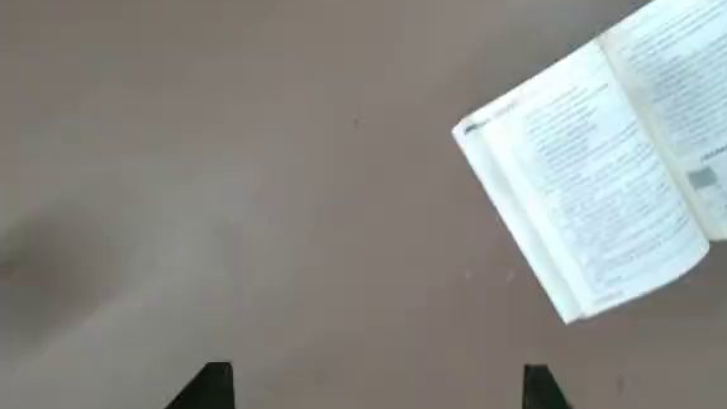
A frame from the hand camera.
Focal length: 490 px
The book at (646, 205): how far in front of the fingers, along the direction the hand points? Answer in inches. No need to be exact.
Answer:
13 inches from the fingertips.
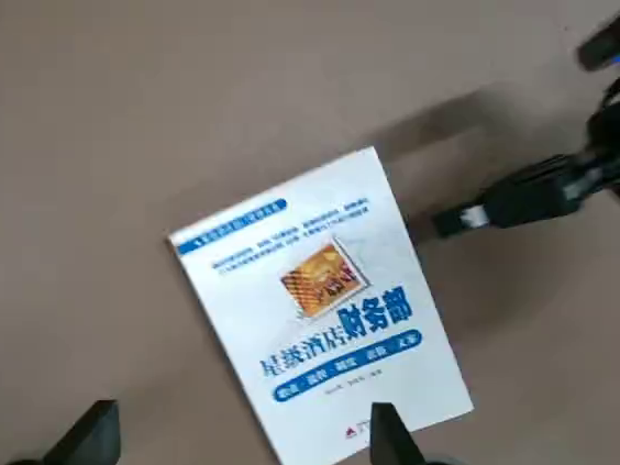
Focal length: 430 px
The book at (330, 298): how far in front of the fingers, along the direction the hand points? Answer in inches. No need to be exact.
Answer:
8 inches from the fingertips.
